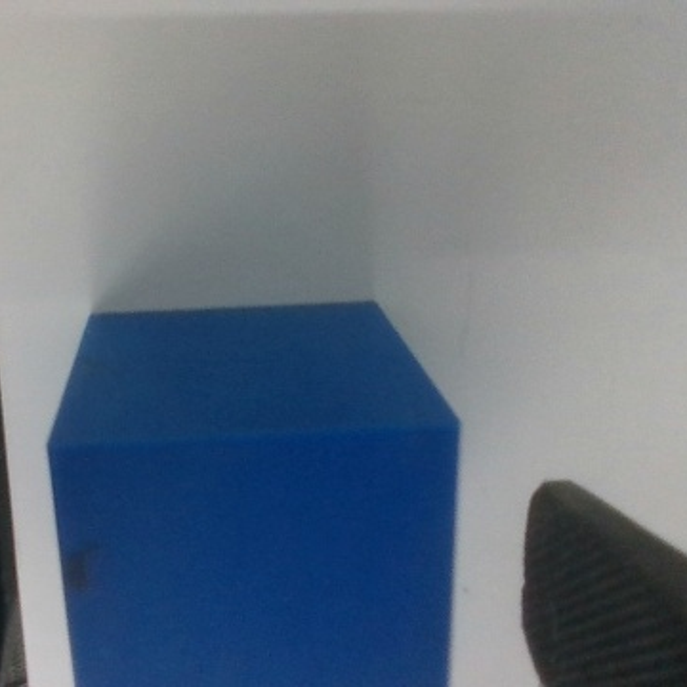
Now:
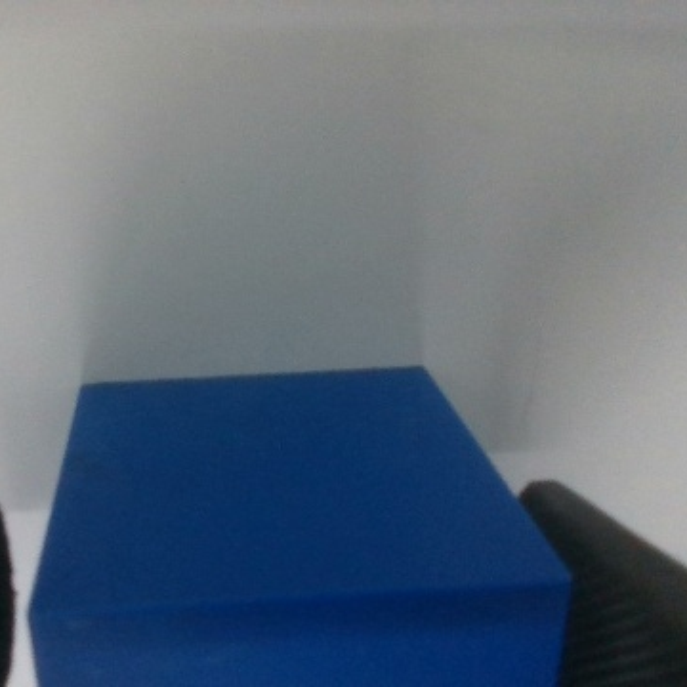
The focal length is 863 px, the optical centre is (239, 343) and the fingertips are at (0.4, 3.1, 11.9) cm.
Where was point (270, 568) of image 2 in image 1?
[231, 423]
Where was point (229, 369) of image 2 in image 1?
[213, 304]
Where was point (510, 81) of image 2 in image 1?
[439, 56]
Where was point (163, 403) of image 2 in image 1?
[156, 326]
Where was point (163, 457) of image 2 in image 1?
[154, 357]
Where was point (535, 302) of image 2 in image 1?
[467, 246]
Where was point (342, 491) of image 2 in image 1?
[294, 379]
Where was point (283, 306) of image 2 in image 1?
[257, 251]
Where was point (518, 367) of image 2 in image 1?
[454, 301]
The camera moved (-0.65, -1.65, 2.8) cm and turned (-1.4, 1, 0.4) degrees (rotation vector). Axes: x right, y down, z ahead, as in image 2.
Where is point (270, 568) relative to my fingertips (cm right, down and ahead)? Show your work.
In image 1: (231, 423)
Lens distortion: small
Corrected for the turn = (231, 423) rotated by (1.4, -1, -0.4) degrees = (216, 402)
Parallax in y = 402 - 568 = -166 px
Pixels from centre = 402 - 343 = 59 px
Depth = (focal length · move down - pixels from centre · move ahead) / parallax = (863 · (-1.65) - 59 · 2.8) / (-166) = (-1423.95 - 165.2) / (-166) = -1589.15 / (-166) = 9.6 cm
Right of the camera = (x - centre x) · depth / focal length = (270 - 239) · 9.6 / 863 = 0.3 cm
Down from the camera = (y - centre y) · depth / focal length = (568 - 343) · 9.6 / 863 = 2.5 cm
Offset = (right, down, depth) - fingertips = (0.3, 2.5, 9.6) - (0.4, 3.1, 11.9) = (-0.1, -0.6, -2.3) cm
Would closing now pinch that exact spot? maybe
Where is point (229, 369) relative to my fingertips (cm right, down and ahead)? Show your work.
In image 1: (213, 304)
Lens distortion: small
Corrected for the turn = (213, 304) rotated by (1.4, -1, -0.4) degrees = (198, 283)
Parallax in y = 283 - 369 = -86 px
Pixels from centre = 283 - 343 = -60 px
Depth = (focal length · move down - pixels from centre · move ahead) / parallax = (863 · (-1.65) - (-60) · 2.8) / (-86) = (-1423.95 - (-168)) / (-86) = -1255.95 / (-86) = 14.6 cm
Right of the camera = (x - centre x) · depth / focal length = (229 - 239) · 14.6 / 863 = -0.2 cm
Down from the camera = (y - centre y) · depth / focal length = (369 - 343) · 14.6 / 863 = 0.4 cm
Offset = (right, down, depth) - fingertips = (-0.2, 0.4, 14.6) - (0.4, 3.1, 11.9) = (-0.6, -2.7, 2.7) cm
Would closing now pinch that exact spot? no
